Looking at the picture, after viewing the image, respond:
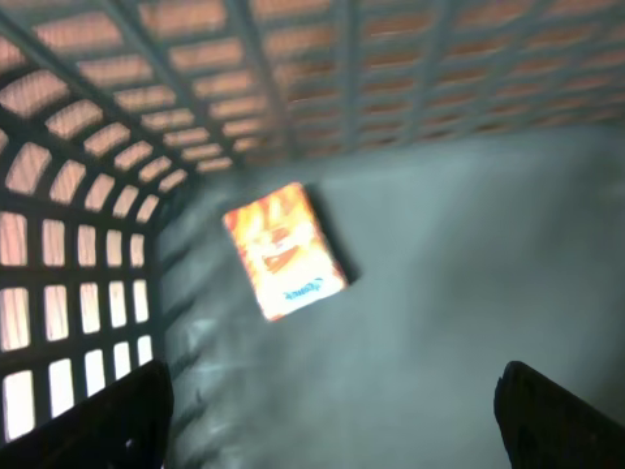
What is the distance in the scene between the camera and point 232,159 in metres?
0.267

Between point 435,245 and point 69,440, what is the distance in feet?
0.823

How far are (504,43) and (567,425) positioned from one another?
15.9 cm

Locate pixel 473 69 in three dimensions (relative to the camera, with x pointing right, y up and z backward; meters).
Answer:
(0.074, 0.076, -0.192)

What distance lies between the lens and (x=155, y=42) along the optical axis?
0.484 ft

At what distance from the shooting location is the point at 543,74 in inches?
8.06

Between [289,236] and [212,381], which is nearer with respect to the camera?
[289,236]

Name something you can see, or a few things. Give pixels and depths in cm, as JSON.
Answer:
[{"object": "orange packet", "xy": [288, 250], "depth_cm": 25.8}]

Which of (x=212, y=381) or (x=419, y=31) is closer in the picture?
(x=419, y=31)

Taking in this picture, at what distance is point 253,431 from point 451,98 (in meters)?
0.242

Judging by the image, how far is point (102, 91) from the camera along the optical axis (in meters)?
0.172

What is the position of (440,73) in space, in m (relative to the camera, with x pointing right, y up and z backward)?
(0.059, 0.074, -0.192)

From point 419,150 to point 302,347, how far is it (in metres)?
0.155

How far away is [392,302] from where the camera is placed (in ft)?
0.931

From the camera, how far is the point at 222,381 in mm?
290

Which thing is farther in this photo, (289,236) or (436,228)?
(436,228)

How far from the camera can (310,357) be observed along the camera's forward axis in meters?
0.286

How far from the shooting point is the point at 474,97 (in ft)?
0.723
